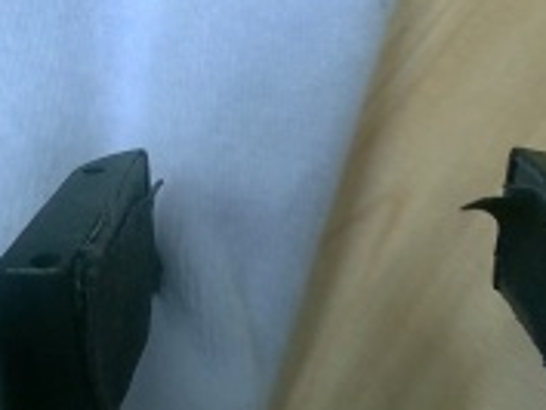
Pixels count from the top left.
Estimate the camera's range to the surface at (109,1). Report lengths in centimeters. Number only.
11.2

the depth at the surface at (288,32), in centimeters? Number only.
11.1

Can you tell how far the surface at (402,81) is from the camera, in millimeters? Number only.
141

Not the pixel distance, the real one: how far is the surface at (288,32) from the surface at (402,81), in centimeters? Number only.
3.9

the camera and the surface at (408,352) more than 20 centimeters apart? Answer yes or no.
no

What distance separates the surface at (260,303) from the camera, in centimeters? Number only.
10.2

